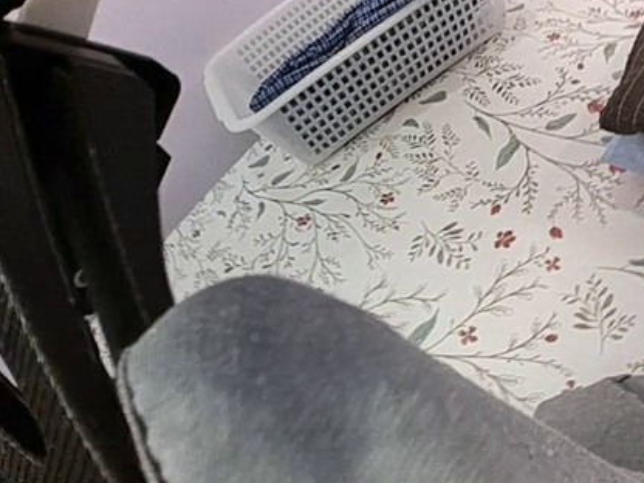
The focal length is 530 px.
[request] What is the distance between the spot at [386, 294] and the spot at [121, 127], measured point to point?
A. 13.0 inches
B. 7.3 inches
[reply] A
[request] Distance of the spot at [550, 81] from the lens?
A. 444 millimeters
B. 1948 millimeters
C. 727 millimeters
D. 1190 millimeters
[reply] A
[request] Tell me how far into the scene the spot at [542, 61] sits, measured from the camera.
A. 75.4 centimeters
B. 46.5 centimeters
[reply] B
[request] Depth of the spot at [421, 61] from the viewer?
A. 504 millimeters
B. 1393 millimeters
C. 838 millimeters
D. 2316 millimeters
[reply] A
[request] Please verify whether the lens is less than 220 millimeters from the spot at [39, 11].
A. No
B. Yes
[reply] B
